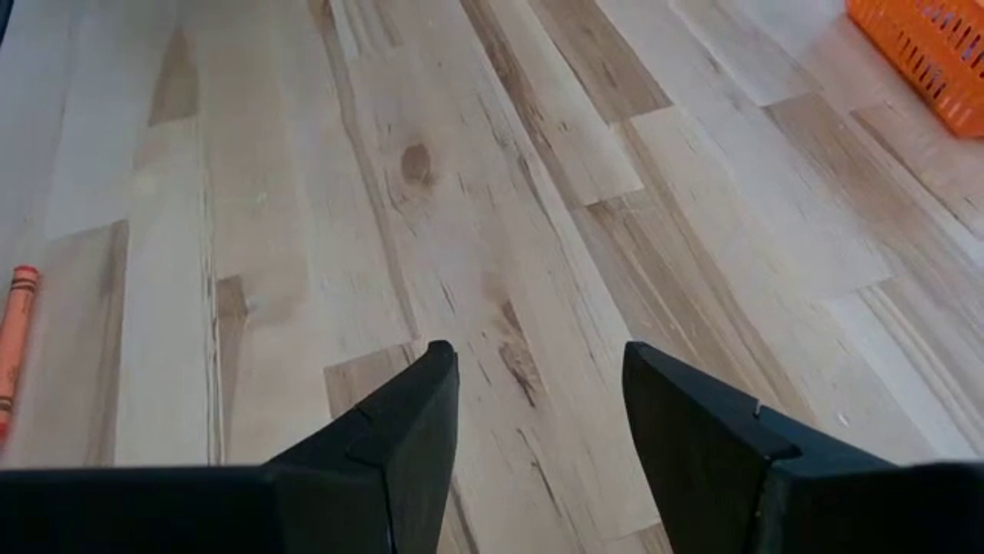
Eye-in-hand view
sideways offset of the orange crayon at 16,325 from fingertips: Left 0.235 metres.
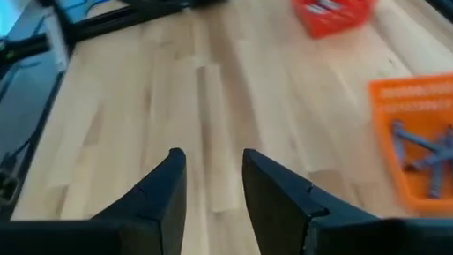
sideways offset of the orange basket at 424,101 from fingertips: Right 0.271 metres.
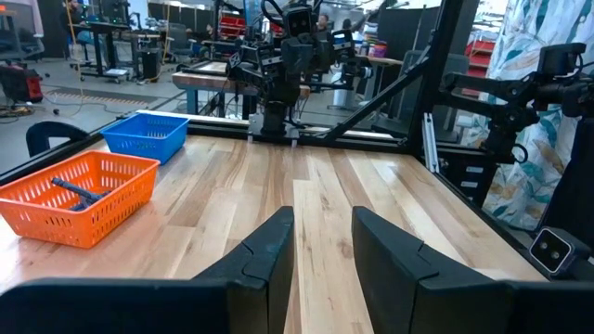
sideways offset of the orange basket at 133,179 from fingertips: Left 0.221 metres.
